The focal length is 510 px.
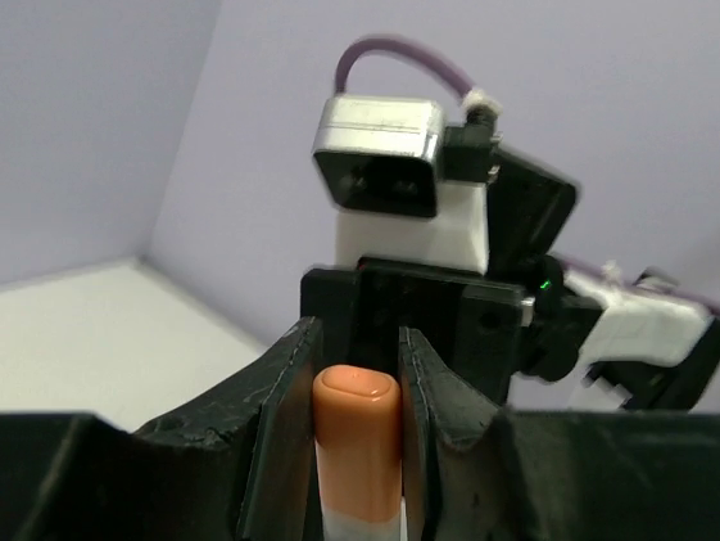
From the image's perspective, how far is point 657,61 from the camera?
0.619 meters

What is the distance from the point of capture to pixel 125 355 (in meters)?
0.752

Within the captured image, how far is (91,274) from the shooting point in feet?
2.958

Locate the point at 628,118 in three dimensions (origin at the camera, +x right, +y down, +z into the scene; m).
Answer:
(0.350, -0.198, 0.644)

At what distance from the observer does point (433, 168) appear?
16.2 cm

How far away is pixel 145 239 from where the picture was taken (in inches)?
39.76

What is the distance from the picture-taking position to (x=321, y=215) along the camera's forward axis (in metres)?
0.844

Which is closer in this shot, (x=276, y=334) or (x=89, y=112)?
(x=89, y=112)

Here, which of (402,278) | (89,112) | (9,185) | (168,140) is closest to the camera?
(402,278)

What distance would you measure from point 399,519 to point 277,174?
779 millimetres

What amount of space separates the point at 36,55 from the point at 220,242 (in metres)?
0.391

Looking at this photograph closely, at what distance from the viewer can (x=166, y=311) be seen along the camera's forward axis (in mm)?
896

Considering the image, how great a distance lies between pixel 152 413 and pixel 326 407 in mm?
638

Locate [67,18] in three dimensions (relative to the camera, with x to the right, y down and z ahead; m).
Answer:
(-0.369, -0.318, 0.651)

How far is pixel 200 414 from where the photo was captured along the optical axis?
81 millimetres

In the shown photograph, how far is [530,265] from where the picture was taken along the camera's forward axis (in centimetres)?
25.3

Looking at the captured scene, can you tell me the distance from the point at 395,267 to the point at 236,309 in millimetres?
804

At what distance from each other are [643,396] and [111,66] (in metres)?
0.794

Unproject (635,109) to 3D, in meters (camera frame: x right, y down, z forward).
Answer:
(0.358, -0.208, 0.639)

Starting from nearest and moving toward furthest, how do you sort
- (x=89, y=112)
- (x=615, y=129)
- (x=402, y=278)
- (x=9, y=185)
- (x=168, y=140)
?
(x=402, y=278) → (x=615, y=129) → (x=9, y=185) → (x=89, y=112) → (x=168, y=140)

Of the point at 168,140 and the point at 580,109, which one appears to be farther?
the point at 168,140

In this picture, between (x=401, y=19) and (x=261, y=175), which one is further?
(x=261, y=175)

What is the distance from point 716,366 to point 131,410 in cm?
66.3
